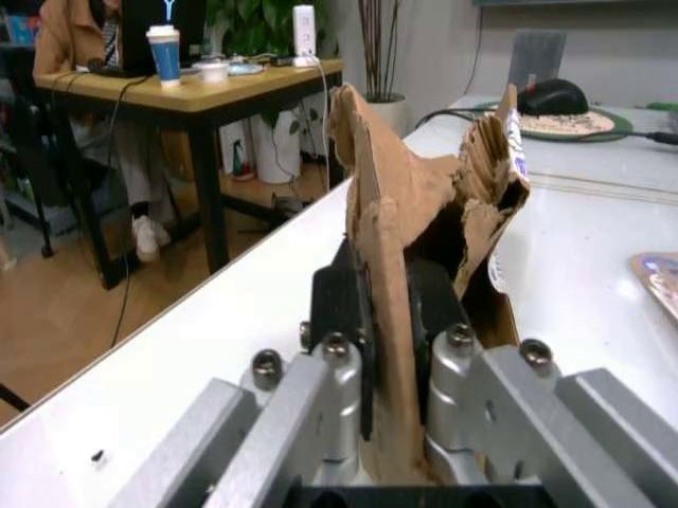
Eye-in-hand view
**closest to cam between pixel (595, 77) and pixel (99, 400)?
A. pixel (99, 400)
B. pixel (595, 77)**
A

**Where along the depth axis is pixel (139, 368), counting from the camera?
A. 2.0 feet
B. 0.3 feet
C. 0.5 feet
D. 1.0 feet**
C

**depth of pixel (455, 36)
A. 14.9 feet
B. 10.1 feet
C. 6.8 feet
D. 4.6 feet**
C

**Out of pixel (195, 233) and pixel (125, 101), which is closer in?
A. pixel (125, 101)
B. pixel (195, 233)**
A

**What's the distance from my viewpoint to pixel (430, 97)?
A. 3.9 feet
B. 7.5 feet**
B

